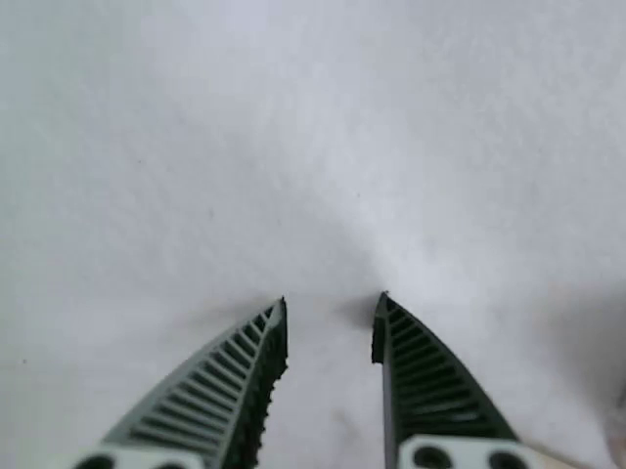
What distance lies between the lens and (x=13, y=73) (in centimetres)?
11.9

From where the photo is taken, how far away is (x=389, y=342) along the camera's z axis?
99 millimetres

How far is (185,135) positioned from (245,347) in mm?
60

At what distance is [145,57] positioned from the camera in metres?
0.119

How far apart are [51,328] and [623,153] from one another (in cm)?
17.1

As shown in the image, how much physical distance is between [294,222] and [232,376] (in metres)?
0.048

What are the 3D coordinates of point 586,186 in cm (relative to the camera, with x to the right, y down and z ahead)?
(7.6, -1.4, 12.3)

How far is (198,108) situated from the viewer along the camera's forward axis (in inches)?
4.74

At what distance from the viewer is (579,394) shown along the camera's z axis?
0.433 ft

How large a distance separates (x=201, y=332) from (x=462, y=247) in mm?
79

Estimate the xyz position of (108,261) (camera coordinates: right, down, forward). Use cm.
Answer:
(-5.9, 0.7, 12.7)

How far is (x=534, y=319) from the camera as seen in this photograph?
12.9cm

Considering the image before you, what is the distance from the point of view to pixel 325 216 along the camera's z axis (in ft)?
0.408

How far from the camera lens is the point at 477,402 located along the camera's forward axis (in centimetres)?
8.0

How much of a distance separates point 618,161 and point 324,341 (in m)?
0.096

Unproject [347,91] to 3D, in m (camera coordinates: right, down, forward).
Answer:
(0.009, -0.039, 0.120)

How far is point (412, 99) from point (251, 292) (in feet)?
0.230

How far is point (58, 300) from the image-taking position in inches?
5.09
